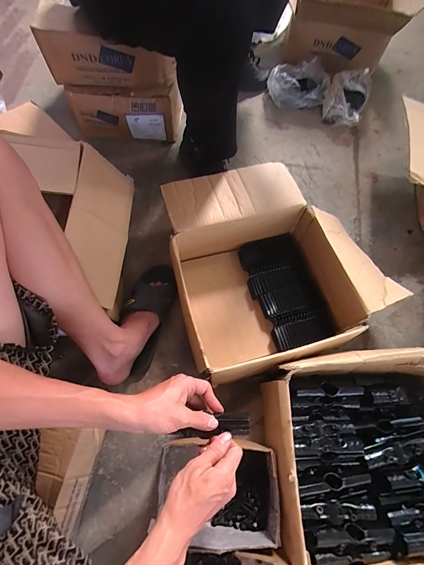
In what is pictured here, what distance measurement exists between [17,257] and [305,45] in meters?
1.108

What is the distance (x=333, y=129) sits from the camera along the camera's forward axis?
0.930 metres

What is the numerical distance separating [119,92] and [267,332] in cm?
73.1

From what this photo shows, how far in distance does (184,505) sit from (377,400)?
1.289ft

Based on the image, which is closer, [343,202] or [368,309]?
[368,309]

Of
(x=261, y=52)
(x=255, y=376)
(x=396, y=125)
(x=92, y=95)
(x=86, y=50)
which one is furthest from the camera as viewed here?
(x=261, y=52)

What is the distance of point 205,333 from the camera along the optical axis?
64.4cm

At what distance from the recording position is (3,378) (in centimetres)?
32.1

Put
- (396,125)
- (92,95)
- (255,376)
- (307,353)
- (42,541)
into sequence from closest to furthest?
(42,541) → (307,353) → (255,376) → (92,95) → (396,125)

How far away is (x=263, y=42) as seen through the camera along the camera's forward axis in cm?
111.4

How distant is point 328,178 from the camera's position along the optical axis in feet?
2.815

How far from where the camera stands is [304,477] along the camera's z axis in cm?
51.0

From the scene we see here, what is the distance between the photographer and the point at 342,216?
80.7 centimetres

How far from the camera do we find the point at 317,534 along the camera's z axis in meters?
0.461

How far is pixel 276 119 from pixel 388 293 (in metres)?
0.655

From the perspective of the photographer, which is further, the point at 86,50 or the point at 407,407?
the point at 86,50

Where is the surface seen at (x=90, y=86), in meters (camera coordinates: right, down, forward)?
(-0.321, -0.520, 0.779)

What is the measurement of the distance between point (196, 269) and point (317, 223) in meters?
0.291

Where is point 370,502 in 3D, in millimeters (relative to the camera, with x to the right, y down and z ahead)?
(264, 366, 490)

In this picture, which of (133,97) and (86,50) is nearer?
(86,50)

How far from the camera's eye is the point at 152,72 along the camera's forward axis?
748 mm

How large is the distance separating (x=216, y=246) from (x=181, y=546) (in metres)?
0.529

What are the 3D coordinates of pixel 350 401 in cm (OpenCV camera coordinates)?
(26.4, 22.7, 56.0)
